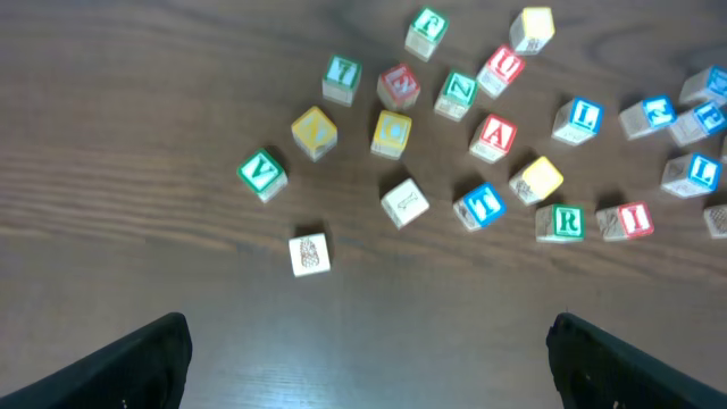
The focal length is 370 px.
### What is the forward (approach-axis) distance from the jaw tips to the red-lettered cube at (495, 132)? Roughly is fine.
27 cm

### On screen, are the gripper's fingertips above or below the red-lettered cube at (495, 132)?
below

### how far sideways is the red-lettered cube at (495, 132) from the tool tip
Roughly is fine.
right: 12 cm

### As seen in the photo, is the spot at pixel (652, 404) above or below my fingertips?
below

